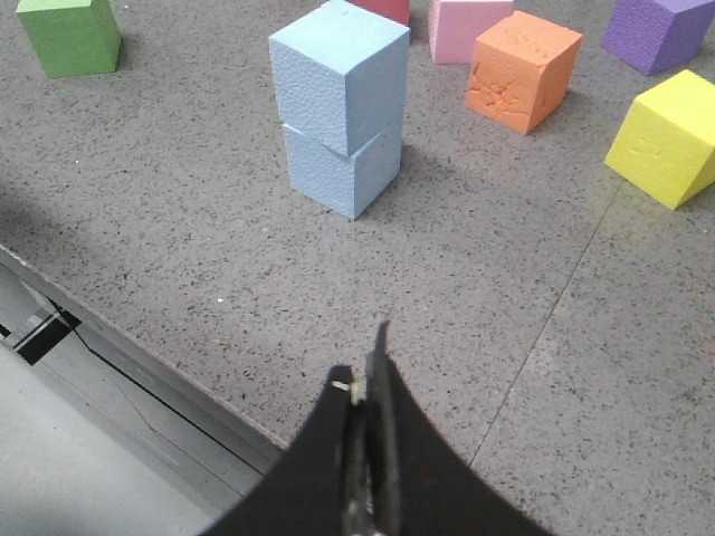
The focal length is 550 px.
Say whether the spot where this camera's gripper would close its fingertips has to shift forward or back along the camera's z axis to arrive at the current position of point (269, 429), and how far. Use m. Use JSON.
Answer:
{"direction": "forward", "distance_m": 0.180}

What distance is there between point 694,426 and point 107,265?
362mm

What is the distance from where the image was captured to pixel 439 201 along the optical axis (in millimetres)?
401

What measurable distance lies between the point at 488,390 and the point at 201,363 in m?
0.165

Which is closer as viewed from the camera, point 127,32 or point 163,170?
point 163,170

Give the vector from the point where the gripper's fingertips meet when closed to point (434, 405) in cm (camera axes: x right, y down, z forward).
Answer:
(4.1, 5.1, 18.8)

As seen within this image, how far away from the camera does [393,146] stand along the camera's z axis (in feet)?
1.270

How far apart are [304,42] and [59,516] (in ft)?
3.551

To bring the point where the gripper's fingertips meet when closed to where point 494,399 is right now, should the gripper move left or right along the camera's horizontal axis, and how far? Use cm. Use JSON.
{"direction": "right", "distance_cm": 7.5}

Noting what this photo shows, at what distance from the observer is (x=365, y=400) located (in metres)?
0.100

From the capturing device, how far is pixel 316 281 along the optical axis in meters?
0.356

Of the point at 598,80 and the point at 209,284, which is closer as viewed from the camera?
the point at 209,284

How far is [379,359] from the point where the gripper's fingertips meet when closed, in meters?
0.011

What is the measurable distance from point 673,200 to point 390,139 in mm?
205

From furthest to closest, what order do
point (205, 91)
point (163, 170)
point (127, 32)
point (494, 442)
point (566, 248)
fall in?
point (127, 32) > point (205, 91) > point (163, 170) > point (566, 248) > point (494, 442)

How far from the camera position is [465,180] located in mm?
414

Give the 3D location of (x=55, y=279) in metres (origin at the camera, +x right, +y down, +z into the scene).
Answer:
(-0.193, 0.016, 0.358)

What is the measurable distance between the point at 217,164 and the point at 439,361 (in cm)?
22.9

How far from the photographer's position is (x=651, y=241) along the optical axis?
0.377 metres

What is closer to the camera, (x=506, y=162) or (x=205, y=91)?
(x=506, y=162)

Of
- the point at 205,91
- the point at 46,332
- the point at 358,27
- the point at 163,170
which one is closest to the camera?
the point at 358,27

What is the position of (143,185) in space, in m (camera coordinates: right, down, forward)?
(-0.156, -0.051, 0.411)

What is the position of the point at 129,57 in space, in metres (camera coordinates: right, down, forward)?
(-0.209, -0.184, 0.516)

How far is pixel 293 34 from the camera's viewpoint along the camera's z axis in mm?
323

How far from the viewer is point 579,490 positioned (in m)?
0.277

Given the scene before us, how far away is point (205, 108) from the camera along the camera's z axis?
1.539 feet

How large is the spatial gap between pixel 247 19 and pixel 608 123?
1.171 feet
